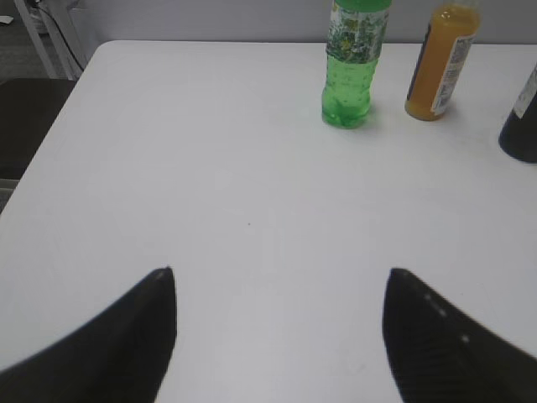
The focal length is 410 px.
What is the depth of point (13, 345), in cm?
30.6
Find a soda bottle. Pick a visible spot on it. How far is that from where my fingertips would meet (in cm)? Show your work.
Where the fingertips would meet: at (277, 309), depth ≈ 12.0 cm
Soda bottle: at (358, 21), depth ≈ 38.3 cm
Ahead = object depth − fingertip depth = 38.3 − 12.0 = 26.3 cm
Right of the fingertips ≈ 8.0 cm
Down from the fingertips ≈ -18.9 cm
Straight-line distance = √(ahead² + right² + down²) = √(26.3² + 8.0² + (-18.9)²) = 33.4 cm
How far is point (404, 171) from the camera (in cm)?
44.4
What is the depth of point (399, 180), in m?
0.44
